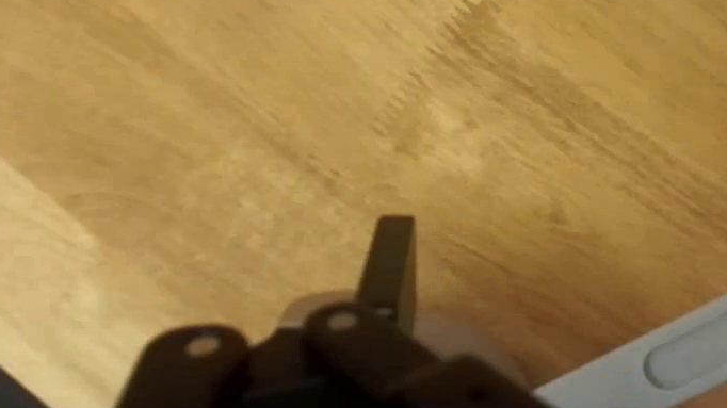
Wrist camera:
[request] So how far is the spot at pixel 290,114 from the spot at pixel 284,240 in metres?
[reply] 0.043
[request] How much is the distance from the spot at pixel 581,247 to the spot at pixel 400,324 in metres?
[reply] 0.128
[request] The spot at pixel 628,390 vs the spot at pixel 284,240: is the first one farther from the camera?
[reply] no
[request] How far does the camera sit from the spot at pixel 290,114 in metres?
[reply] 0.266
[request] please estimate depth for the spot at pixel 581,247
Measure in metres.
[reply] 0.242
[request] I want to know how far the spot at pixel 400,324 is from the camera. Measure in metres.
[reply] 0.130
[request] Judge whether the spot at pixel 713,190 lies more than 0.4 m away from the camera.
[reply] no
